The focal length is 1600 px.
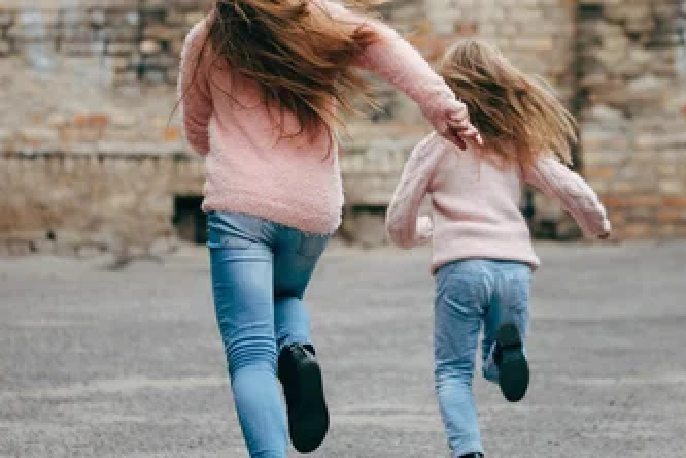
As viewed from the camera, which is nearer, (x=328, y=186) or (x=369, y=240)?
(x=328, y=186)

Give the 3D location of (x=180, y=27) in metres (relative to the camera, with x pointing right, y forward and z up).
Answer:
(-1.24, 12.21, 1.53)

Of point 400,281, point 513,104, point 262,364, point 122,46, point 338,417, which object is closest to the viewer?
point 262,364

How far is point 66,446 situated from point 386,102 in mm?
7193

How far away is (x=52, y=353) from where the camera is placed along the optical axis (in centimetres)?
756

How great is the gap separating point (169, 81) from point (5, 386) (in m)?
5.83

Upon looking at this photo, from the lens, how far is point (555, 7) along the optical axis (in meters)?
12.2

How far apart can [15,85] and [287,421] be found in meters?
8.52

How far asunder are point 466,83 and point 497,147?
220 millimetres

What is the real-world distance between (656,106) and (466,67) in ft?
24.1

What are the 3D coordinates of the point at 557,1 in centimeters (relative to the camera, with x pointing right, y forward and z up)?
(164, 1223, 174)

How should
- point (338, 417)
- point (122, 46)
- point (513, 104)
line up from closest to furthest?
point (513, 104) < point (338, 417) < point (122, 46)

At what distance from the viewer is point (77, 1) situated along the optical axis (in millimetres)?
12225

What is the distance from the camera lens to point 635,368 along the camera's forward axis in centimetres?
705

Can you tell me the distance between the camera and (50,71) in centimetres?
1226

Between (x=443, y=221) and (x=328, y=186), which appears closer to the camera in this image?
(x=328, y=186)

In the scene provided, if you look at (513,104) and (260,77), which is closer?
(260,77)

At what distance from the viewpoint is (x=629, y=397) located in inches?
250

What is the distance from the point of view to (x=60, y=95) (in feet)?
40.2

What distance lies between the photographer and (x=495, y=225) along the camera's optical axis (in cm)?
492

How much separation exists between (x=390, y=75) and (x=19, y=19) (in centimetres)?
873

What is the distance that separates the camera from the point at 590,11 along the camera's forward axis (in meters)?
12.1

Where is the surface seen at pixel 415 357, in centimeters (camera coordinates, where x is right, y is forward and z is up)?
(34, 746, -60)
